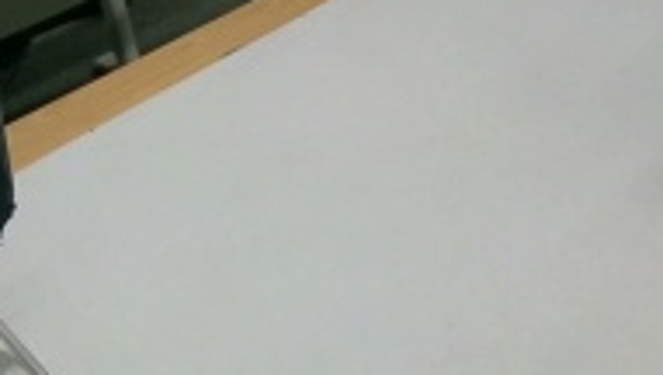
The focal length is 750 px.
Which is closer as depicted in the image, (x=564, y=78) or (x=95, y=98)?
(x=564, y=78)

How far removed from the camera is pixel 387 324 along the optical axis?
0.310 metres

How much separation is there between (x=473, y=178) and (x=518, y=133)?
1.92 inches

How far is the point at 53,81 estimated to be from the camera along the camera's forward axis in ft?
6.505

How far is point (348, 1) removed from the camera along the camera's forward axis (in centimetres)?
59.0

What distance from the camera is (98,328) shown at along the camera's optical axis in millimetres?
326

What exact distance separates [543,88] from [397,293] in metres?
0.190

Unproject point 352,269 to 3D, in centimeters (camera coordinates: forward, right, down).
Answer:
(34.0, 0.9, 3.5)

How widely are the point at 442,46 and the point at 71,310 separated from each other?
29.6 cm

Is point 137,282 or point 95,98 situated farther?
point 95,98

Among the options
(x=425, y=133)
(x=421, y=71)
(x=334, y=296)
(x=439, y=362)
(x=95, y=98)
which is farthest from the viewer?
(x=95, y=98)

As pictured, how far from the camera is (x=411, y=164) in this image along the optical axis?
40.0 cm

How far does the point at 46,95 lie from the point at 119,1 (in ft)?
1.065

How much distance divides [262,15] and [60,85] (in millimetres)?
1491

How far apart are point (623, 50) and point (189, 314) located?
1.050 feet

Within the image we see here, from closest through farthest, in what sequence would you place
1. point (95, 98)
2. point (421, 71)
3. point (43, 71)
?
1. point (421, 71)
2. point (95, 98)
3. point (43, 71)

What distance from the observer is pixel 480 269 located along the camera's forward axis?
0.330m

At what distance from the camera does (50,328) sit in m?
0.329

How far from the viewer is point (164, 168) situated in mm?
421

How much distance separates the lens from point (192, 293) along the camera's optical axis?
1.106ft

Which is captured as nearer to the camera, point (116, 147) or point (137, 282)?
point (137, 282)

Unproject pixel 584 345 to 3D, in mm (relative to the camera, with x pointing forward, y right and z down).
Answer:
(292, 94, 58)

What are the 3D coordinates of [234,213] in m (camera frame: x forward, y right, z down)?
(0.383, -0.049, 0.012)
